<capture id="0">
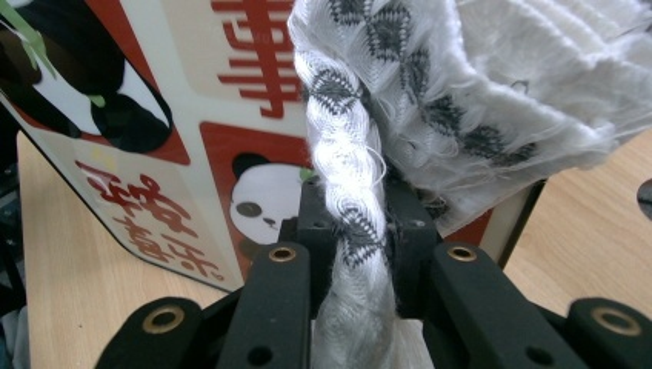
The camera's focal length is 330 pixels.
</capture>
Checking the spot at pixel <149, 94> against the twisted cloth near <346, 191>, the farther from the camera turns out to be the spot at pixel <149, 94>.
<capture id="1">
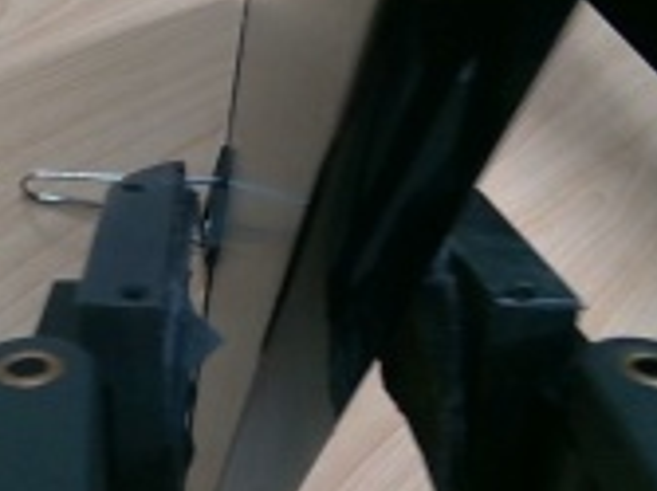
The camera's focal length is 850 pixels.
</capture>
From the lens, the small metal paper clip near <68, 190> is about 30.4 cm away.
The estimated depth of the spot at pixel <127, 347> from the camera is 7.8 cm.
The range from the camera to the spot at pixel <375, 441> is 32.2 cm.
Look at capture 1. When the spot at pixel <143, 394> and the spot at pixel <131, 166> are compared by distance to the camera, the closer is the spot at pixel <143, 394>.
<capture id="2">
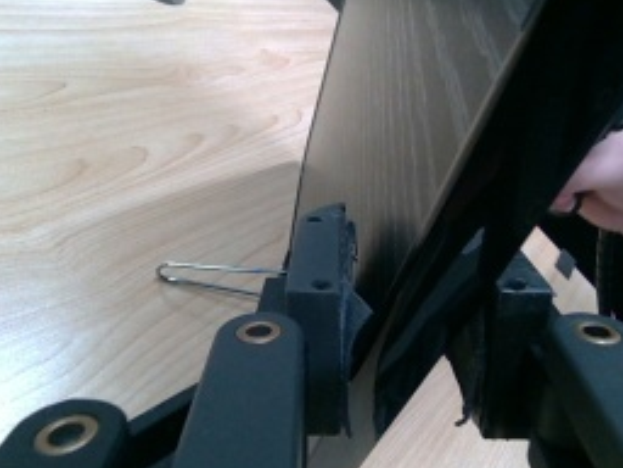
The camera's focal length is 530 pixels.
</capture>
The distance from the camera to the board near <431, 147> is 8.0 cm.
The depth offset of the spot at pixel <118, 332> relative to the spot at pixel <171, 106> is -12.3 cm.
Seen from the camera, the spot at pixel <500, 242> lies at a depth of 7.2 cm.
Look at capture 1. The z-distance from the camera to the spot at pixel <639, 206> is 49.2 cm.
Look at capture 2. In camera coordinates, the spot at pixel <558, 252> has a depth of 56.7 cm.
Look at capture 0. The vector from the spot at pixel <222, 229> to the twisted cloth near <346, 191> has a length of 15.0 cm.
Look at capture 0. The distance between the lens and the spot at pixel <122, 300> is 30.9 cm.
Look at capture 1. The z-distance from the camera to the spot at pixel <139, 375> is 7.9 cm.
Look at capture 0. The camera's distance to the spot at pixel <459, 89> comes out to 7.2 cm.
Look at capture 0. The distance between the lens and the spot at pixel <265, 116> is 13.0 cm.
